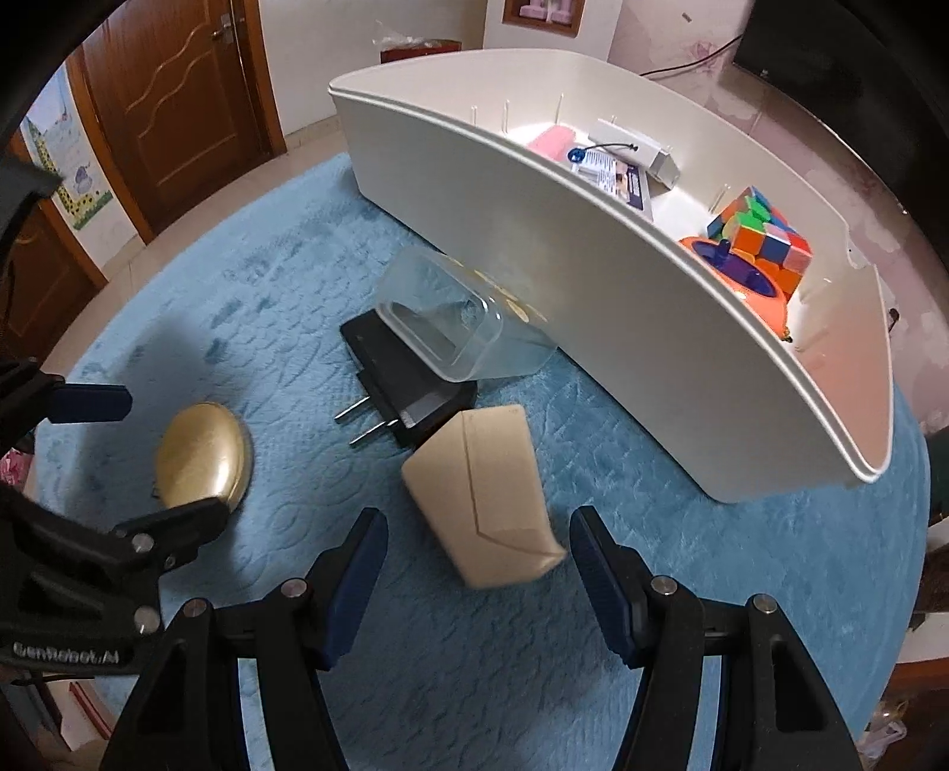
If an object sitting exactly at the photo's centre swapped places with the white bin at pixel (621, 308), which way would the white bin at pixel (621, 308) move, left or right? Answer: left
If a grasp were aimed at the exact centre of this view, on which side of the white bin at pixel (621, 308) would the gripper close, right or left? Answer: left
